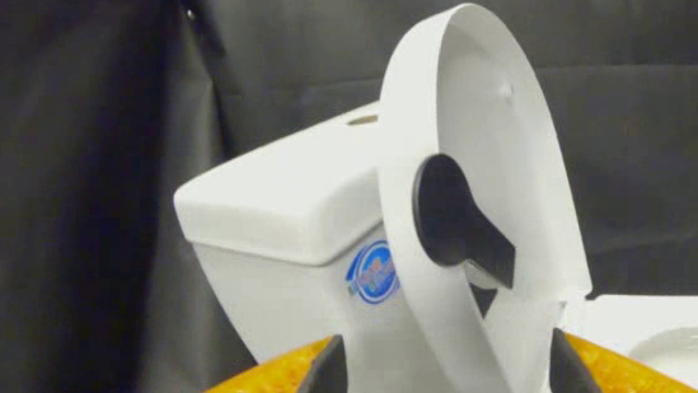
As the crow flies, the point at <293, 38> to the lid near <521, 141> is 0.414 m.
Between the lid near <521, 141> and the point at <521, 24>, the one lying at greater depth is the point at <521, 24>.
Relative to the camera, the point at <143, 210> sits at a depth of 0.533 m.
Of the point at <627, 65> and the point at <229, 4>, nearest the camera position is the point at <627, 65>.
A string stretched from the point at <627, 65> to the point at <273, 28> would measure 0.574 m.
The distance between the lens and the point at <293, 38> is 0.626 m.
